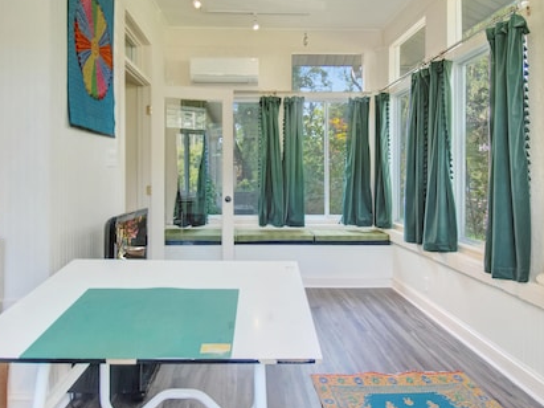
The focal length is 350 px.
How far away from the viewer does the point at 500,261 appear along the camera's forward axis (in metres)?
2.32

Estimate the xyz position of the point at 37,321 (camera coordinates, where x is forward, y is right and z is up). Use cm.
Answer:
(118, -83, -41)

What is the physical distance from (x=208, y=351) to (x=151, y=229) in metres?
2.78

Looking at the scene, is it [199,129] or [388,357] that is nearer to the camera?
[388,357]

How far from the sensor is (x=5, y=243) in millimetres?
1654

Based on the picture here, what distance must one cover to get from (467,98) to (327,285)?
7.56 ft

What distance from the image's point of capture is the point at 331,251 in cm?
407

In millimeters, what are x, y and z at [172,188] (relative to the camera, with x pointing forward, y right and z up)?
(3770, -1114, 175)

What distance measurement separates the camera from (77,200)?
77.7 inches

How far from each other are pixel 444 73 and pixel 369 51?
5.29ft

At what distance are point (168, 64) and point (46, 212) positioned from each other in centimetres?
291

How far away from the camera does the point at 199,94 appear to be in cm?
366

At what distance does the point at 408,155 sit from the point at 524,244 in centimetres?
138

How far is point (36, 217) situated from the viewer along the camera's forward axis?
5.47 feet

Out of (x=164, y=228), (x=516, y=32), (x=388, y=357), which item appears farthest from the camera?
(x=164, y=228)

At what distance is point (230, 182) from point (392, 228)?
76.5 inches

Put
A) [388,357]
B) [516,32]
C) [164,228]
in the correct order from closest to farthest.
[516,32], [388,357], [164,228]

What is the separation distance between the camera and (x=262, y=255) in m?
4.00

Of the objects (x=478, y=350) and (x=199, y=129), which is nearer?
(x=478, y=350)

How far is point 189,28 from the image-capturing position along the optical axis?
3979mm

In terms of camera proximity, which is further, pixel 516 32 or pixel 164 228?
pixel 164 228

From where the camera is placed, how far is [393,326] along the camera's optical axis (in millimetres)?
3110

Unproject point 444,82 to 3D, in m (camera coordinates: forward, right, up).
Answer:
(2.92, 1.37, 0.99)
